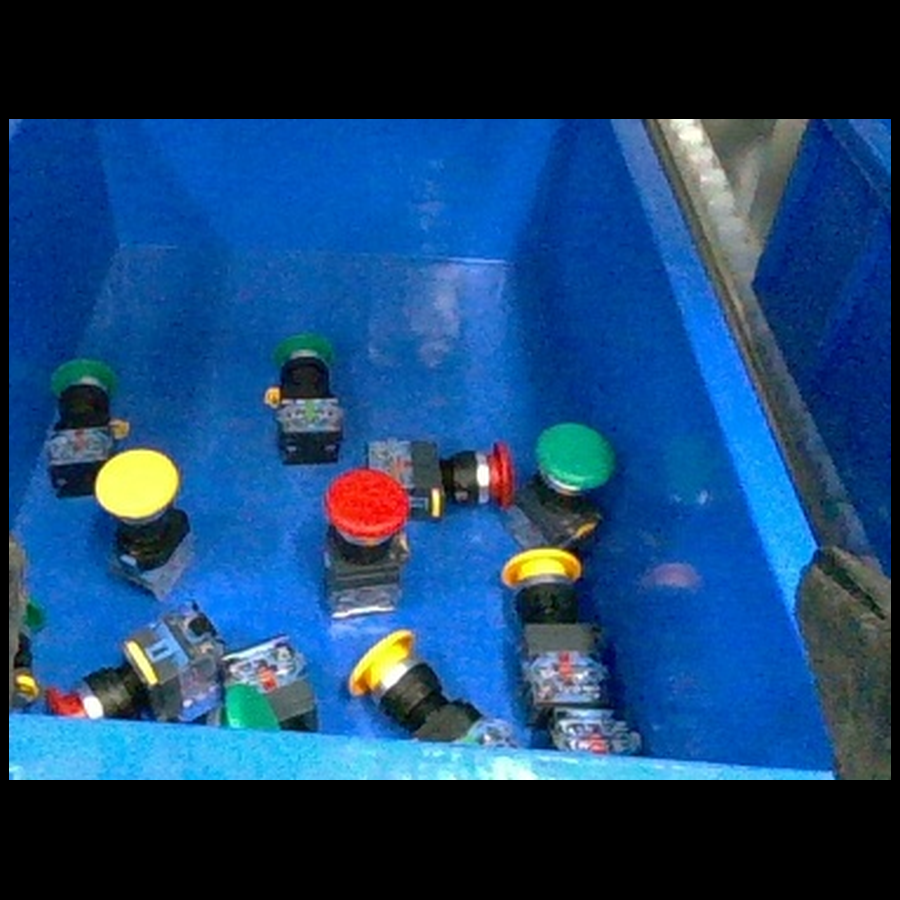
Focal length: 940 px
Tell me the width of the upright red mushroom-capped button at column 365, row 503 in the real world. 4.0 centimetres.
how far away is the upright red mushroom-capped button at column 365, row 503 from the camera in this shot 43.8 centimetres.
